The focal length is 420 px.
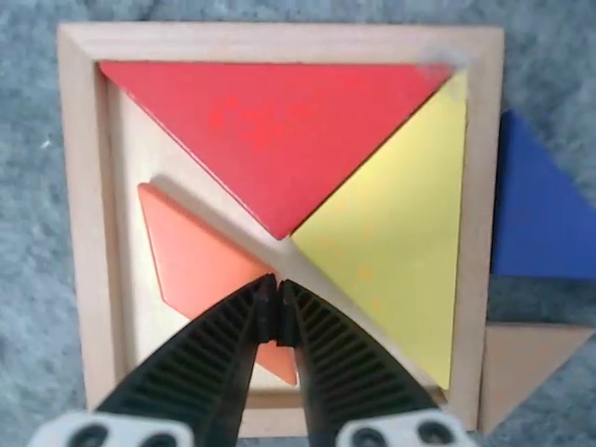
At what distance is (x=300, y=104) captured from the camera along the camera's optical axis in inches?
4.58

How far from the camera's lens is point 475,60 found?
0.12 metres

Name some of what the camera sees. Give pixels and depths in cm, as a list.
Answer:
- tan triangle [525,358]: 13.6 cm
- dark blue triangle [540,223]: 12.4 cm
- square wooden tray [78,233]: 12.2 cm
- large red triangle [279,129]: 11.7 cm
- large yellow triangle [401,252]: 12.5 cm
- orange parallelogram [190,256]: 12.7 cm

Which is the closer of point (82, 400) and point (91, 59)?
point (91, 59)

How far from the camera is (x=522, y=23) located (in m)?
0.12

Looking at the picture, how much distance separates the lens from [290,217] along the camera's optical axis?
12.3cm

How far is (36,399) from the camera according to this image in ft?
0.45

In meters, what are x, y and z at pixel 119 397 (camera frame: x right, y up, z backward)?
(-0.036, -0.033, -0.080)

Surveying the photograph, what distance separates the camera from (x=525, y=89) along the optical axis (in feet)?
0.41

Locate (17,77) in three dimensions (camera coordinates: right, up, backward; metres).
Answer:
(-0.084, 0.042, -0.122)

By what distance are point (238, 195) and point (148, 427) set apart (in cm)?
6.6

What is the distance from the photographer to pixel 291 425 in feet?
0.43

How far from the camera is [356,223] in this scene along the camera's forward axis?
0.12m

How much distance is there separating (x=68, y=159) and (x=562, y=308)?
0.516 ft

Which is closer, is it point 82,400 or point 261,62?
point 261,62

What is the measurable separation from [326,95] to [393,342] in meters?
0.08

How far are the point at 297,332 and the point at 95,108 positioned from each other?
83 millimetres
